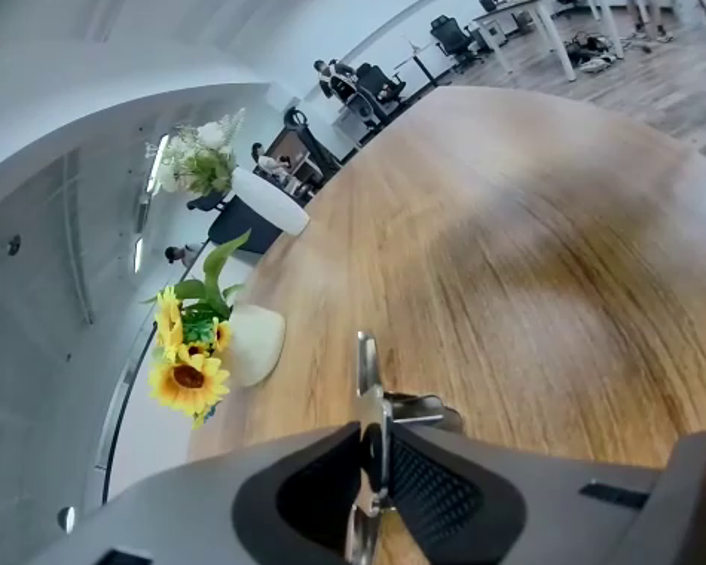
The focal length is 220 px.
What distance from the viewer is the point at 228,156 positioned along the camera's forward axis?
391mm

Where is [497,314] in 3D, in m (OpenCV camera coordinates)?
(0.082, 0.017, 0.111)

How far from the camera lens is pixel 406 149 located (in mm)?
351

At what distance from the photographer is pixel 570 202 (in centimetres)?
10.6

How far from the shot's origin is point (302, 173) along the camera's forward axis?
4227 mm

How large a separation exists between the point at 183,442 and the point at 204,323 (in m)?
0.569

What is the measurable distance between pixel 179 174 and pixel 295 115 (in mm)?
1585

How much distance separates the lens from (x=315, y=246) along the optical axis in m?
0.404

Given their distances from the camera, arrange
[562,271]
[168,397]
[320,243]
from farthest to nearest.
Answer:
[320,243], [168,397], [562,271]

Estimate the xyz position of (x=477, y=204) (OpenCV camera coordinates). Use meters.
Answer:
(0.102, -0.067, 0.168)

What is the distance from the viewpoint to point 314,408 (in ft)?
0.594

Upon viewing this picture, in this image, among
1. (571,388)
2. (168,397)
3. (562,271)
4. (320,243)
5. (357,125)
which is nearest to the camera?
(571,388)

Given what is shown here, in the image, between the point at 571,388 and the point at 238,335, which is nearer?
the point at 571,388

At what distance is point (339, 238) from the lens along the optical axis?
33.9 centimetres

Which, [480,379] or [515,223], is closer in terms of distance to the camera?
[480,379]

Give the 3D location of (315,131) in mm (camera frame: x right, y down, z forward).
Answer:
(-748, -2948, 4017)

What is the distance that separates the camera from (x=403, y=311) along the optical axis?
6.57 inches

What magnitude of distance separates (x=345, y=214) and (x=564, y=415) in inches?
14.77

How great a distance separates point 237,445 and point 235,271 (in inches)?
33.48

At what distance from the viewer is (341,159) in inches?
174.94

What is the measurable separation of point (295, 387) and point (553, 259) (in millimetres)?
249

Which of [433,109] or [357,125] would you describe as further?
[357,125]

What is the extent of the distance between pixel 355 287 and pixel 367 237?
0.075 meters
